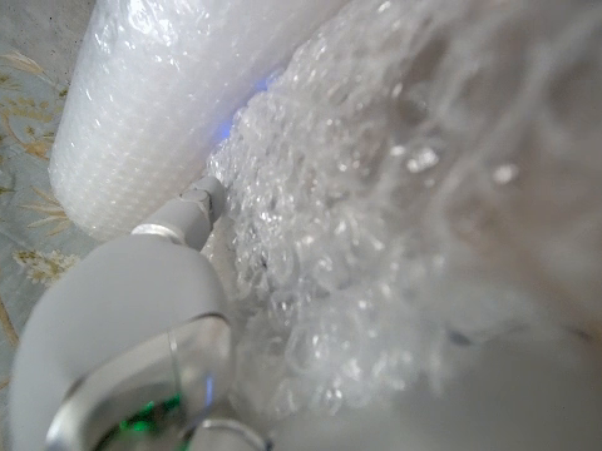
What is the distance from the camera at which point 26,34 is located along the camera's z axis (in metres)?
0.69

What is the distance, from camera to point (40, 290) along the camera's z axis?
1.110 ft

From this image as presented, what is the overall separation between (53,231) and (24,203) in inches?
2.50

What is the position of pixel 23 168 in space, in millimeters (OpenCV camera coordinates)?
(-488, -93, 429)

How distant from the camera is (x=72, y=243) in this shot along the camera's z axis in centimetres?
40.6

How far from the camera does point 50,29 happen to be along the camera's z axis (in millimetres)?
680

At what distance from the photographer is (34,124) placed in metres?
0.50

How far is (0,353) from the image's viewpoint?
27.1 cm

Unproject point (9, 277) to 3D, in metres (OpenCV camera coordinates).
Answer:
(-0.387, 0.063, 0.320)

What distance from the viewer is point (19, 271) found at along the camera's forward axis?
0.33 m

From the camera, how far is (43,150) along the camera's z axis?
0.48m
